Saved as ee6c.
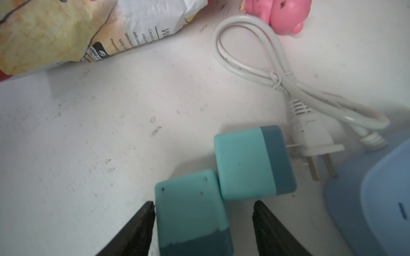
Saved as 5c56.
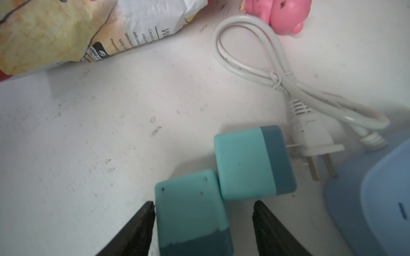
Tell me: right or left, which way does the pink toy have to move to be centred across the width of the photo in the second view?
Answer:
left
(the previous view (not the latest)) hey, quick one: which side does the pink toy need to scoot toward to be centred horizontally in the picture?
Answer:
left
